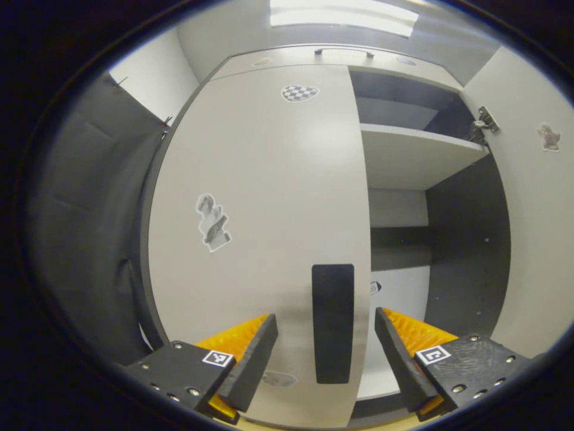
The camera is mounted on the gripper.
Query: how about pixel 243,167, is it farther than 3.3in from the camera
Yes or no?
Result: Yes
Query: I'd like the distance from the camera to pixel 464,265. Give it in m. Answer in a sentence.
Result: The estimated depth of pixel 464,265 from the camera is 0.255m.
